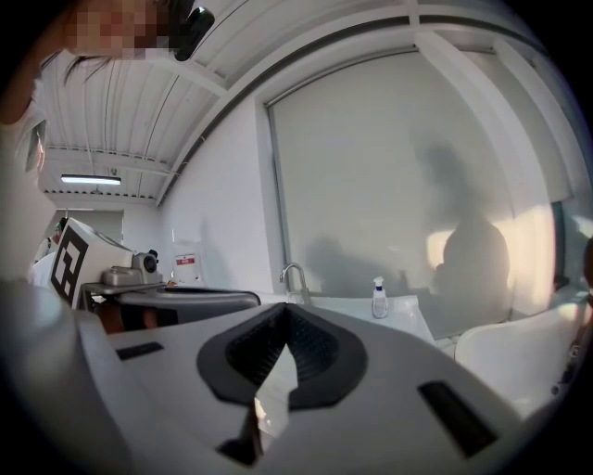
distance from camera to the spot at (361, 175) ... 697 millimetres.
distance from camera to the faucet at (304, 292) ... 618 millimetres.
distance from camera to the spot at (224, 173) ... 1141 millimetres.
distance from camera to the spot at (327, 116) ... 783 millimetres.
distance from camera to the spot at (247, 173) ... 964 millimetres.
